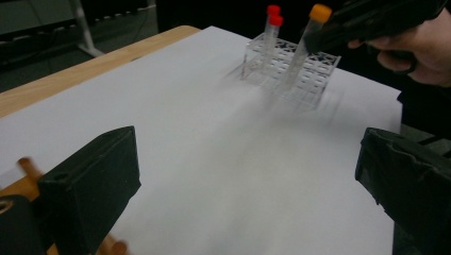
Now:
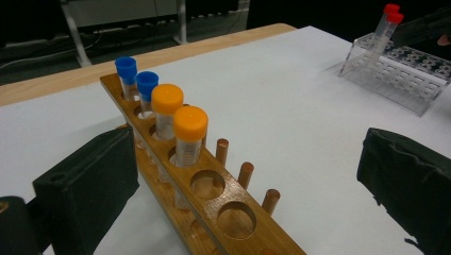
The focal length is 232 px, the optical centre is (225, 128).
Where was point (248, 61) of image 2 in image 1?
[146, 78]
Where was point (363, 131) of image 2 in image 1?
[267, 136]
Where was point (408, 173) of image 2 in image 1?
on the gripper
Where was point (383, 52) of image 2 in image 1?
[276, 51]
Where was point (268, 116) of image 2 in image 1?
[171, 142]
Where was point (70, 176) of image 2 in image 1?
on the gripper
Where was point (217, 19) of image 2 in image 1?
[126, 19]
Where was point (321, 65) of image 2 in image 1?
[224, 69]
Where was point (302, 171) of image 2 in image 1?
[209, 201]
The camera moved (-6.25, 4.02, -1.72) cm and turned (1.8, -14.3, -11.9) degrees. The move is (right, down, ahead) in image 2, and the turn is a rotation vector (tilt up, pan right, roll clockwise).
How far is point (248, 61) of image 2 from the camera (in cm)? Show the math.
In image 1: (146, 78)
Lens distortion: small
Without the rotation = (146, 78) rotated by (-1.8, 14.3, 11.9) degrees = (217, 79)
Parallax in x = 217 - 248 = -31 px
Pixels from centre = 217 - 225 = -8 px
Depth = (focal length × move right - pixels from centre × move ahead) / parallax = (232 × (-6.25) - (-8) × (-1.72)) / (-31) = (-1450 - 13.76) / (-31) = -1463.76 / (-31) = 47.2 cm
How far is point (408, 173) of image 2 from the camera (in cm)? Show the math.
In image 1: it moves with the camera, so can't triangulate
Depth by eye ≈ 6.6 cm
